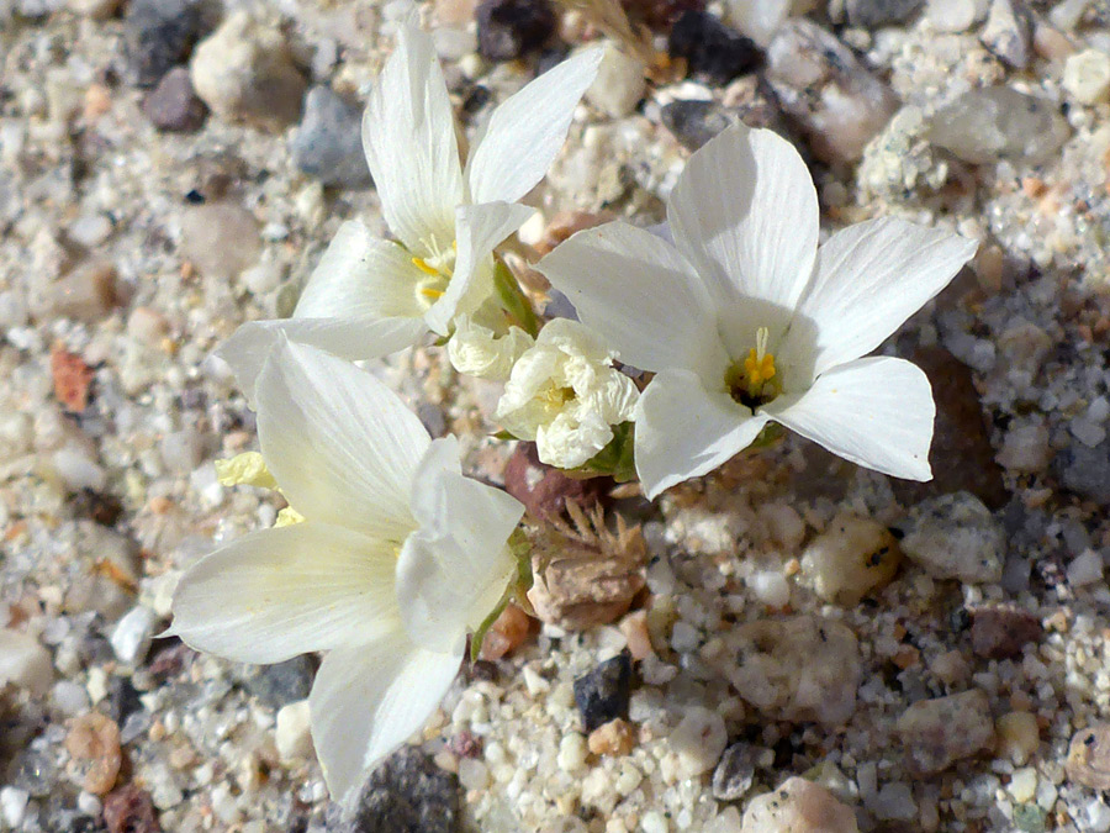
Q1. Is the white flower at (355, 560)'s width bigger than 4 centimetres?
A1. No

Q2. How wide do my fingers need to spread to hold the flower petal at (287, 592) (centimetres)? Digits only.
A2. 0.6

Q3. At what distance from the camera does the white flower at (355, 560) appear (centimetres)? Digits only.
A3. 7.3

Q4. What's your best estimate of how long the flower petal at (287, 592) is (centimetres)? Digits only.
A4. 1.0

